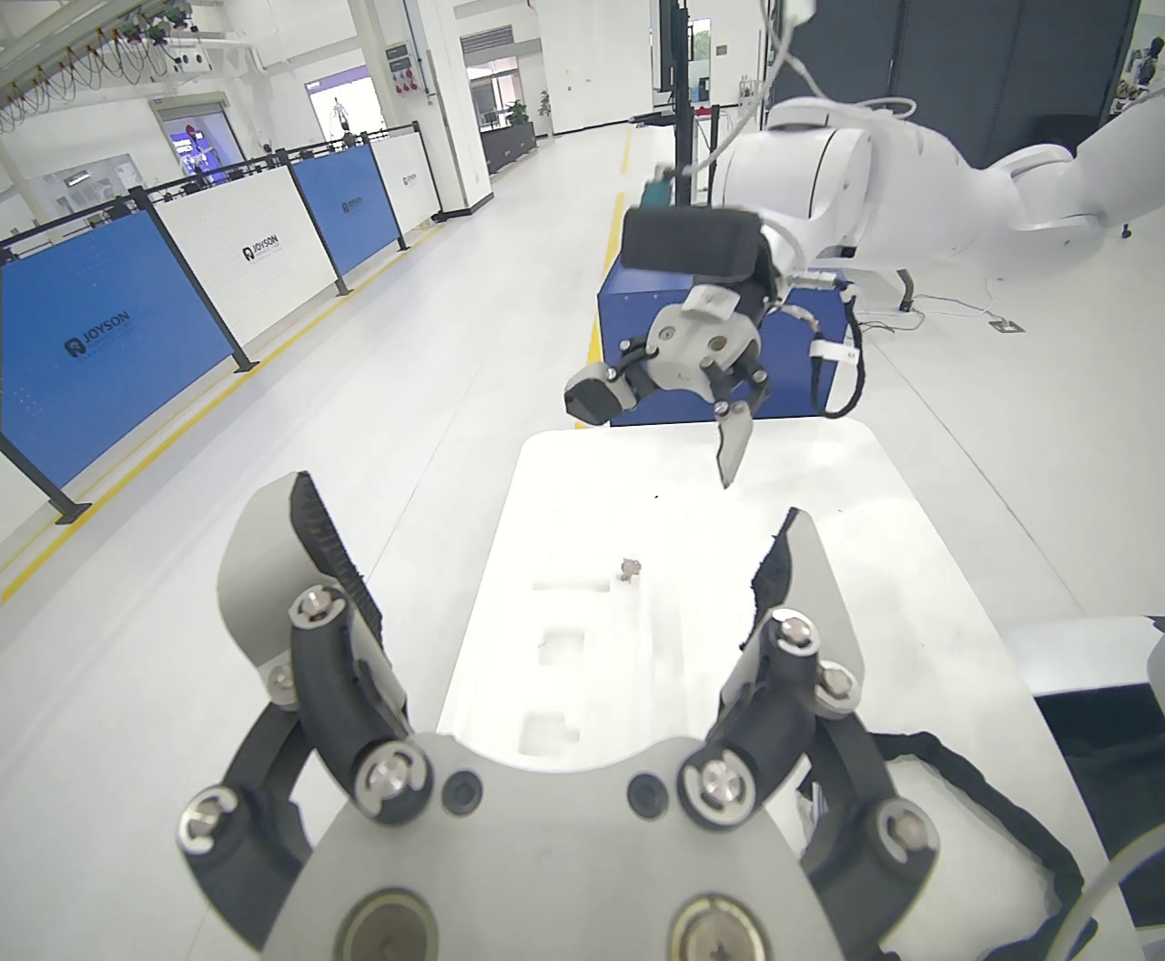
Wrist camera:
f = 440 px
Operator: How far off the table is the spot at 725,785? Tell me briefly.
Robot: It's 40.4 cm up.
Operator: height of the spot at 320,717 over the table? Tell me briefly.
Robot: It's 40.8 cm up.
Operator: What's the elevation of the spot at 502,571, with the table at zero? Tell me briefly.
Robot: Its height is 3.0 cm.
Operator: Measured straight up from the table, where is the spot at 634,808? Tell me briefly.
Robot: Its height is 40.5 cm.
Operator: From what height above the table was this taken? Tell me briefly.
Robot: It's 47.4 cm up.
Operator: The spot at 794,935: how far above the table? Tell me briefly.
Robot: It's 40.3 cm up.
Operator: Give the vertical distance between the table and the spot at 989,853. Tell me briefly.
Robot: It's 0.0 cm up.
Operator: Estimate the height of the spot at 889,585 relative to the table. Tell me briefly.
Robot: It's 0.0 cm up.
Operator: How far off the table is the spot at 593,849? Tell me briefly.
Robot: Its height is 40.6 cm.
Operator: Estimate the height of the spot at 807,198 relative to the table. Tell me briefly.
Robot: It's 40.8 cm up.
